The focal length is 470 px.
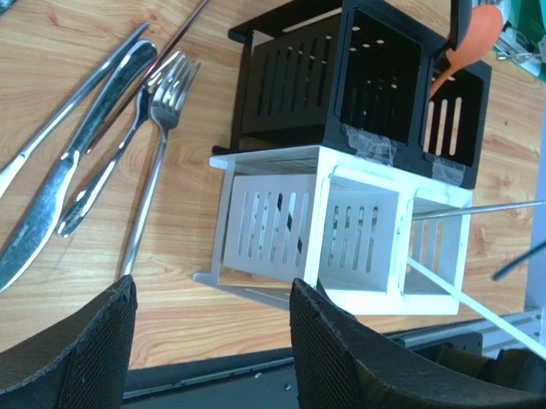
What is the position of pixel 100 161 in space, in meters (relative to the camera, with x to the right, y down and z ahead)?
(-0.129, -0.033, 0.337)

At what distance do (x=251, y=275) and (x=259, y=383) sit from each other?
0.410 feet

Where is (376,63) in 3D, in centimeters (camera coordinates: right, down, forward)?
(7.8, -10.9, 38.1)

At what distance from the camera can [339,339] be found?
0.310 feet

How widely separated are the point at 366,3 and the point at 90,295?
281 millimetres

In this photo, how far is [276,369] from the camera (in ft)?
1.514

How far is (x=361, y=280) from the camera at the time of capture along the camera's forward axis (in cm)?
36.7

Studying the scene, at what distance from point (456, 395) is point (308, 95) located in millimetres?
287

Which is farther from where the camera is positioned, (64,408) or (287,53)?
(287,53)

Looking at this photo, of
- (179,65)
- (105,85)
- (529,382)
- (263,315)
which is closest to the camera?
(105,85)

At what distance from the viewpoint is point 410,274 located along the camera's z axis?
416 millimetres

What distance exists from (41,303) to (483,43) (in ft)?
1.232

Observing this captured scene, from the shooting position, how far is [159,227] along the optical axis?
0.371 meters

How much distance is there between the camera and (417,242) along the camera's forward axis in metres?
0.438

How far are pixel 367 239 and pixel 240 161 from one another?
118 millimetres

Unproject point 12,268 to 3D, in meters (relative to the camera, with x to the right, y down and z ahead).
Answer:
(-0.177, 0.043, 0.295)

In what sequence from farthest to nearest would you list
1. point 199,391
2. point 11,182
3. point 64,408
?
1. point 199,391
2. point 11,182
3. point 64,408

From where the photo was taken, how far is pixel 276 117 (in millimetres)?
357

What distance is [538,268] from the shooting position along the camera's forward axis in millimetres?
842

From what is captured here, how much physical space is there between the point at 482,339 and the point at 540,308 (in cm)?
18.7

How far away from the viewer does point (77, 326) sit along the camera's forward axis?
0.310ft

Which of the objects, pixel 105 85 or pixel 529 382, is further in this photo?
pixel 529 382

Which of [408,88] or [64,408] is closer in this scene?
[64,408]
